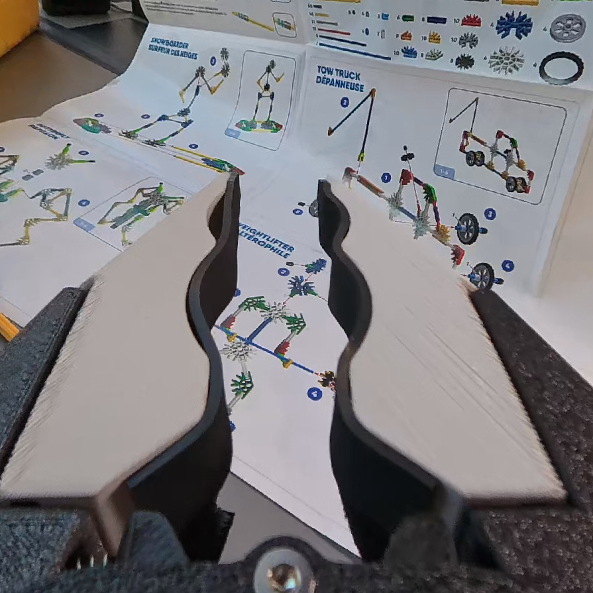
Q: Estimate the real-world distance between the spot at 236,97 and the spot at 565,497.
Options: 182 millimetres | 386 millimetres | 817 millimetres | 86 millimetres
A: 386 millimetres
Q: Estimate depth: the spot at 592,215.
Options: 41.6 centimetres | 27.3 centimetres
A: 27.3 centimetres
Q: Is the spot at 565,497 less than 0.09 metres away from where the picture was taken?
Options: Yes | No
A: Yes
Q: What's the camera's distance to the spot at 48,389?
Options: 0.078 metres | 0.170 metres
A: 0.078 metres
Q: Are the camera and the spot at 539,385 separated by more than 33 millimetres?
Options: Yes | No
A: Yes
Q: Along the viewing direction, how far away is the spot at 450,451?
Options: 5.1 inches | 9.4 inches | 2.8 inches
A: 2.8 inches
